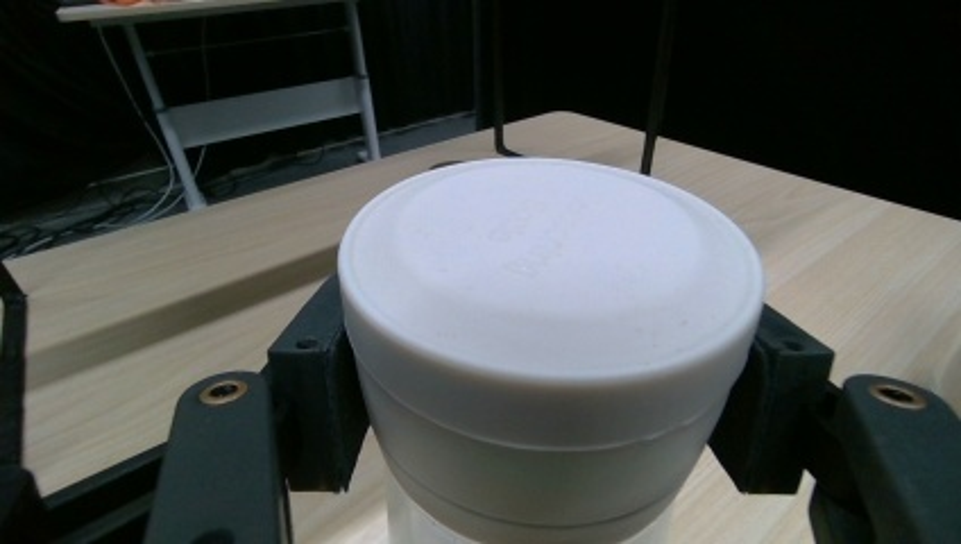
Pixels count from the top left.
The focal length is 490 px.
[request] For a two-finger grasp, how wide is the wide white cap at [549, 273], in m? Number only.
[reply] 0.054
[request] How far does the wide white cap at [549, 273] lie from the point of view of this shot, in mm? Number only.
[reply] 68
